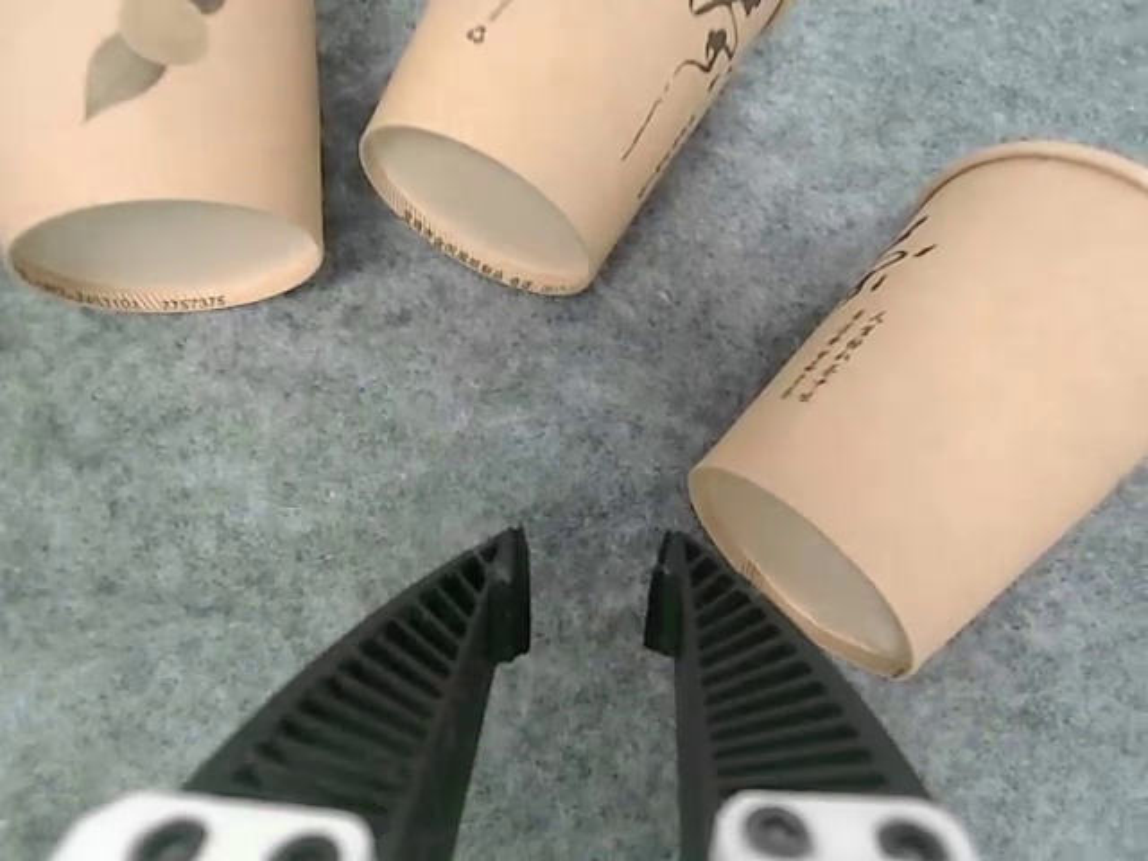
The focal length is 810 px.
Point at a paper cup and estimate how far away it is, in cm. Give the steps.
Location: (962, 408)
Opposite edges: (851, 295), (1096, 502)
Span in pixels = sqrt((1096 - 851)^2 + (502 - 295)^2) = 321 px
Real span ≈ 5.5 cm
Depth = focal length * real span / span in pixels = 810 * 5.5 / 321 = 13.9 cm
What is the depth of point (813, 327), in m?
0.197
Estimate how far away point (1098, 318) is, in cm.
13.3
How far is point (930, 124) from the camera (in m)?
0.224
